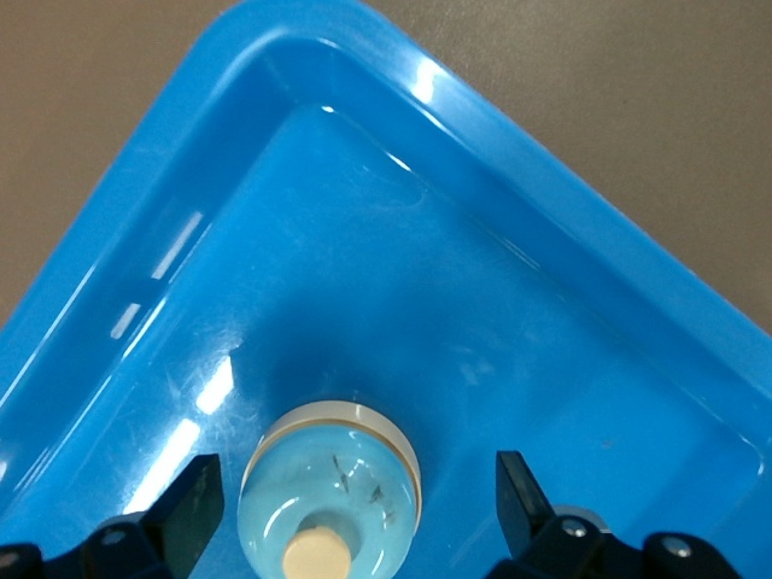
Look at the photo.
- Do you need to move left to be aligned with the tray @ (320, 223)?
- Yes.
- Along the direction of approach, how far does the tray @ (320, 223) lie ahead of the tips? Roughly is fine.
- About 1 cm, forward only.
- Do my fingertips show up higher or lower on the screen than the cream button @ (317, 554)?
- In the photo, the fingertips appear higher than the cream button @ (317, 554).
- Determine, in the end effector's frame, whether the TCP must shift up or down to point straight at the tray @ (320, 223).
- Go up.
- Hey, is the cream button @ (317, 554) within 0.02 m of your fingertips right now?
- No.
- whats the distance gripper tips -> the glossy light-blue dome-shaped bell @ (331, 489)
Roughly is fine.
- 2 cm from the fingertips.
